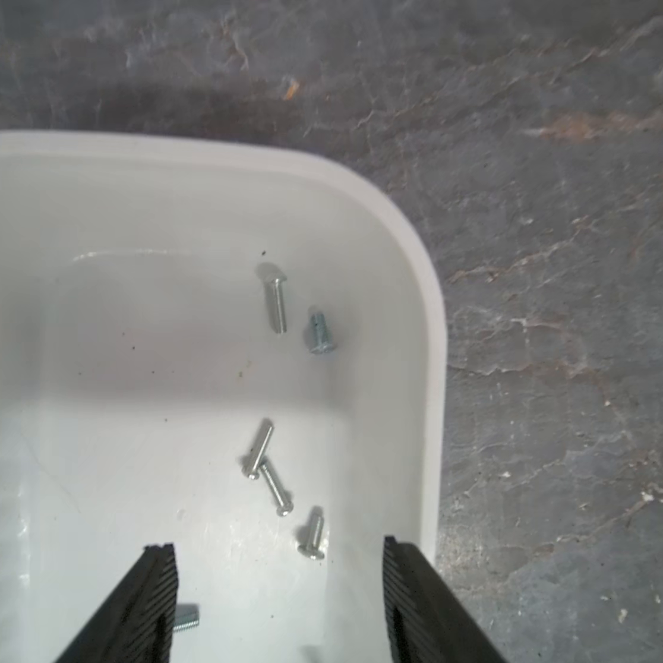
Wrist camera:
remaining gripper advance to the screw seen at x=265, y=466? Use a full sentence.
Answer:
In the gripper's forward direction, the gap from the tips to the screw seen at x=265, y=466 measures 0.069 metres.
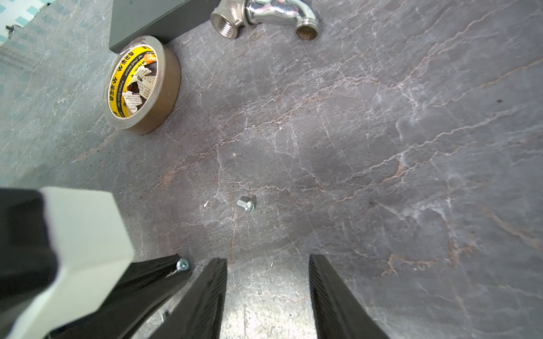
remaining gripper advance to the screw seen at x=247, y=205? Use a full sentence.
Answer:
In the gripper's forward direction, the gap from the tips to the screw seen at x=247, y=205 measures 0.057 metres.
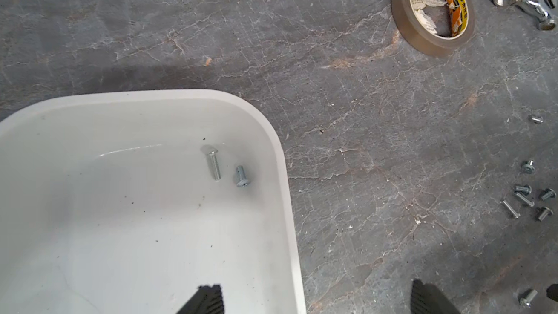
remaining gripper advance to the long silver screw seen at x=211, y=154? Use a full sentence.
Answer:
In the gripper's forward direction, the gap from the tips to the long silver screw seen at x=211, y=154 measures 0.140 metres.
